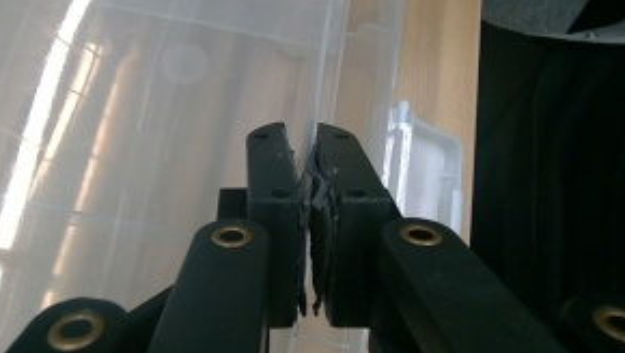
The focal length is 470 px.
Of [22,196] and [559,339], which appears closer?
[559,339]

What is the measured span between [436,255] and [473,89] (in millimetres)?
256

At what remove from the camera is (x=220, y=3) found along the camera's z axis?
0.781ft

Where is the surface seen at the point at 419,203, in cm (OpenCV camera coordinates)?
(4.5, 1.2, 20.9)

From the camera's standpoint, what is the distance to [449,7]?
0.325m

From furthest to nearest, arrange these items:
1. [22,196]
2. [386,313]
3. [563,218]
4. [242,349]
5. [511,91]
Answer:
[511,91]
[563,218]
[22,196]
[386,313]
[242,349]

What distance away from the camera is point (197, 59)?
22.6cm

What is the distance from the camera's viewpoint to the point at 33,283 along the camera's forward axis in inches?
7.66

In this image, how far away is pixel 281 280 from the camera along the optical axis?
86 mm

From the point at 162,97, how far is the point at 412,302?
183mm

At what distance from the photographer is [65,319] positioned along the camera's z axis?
0.059m

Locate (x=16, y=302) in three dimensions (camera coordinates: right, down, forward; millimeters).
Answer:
(-129, 55, 191)

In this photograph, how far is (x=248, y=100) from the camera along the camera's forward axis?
0.223m

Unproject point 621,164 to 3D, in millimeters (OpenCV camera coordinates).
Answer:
(171, -7, 279)

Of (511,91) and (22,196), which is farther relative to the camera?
(511,91)

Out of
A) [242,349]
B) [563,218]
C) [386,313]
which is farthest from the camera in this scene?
[563,218]

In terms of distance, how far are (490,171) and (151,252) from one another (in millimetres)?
233

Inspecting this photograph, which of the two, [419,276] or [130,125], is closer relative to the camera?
[419,276]

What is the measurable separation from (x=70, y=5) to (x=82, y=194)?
97 millimetres

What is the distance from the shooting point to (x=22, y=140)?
0.202 metres

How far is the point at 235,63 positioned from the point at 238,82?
0.011 meters

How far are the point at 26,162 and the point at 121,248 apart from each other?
0.059m

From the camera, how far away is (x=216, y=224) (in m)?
0.080
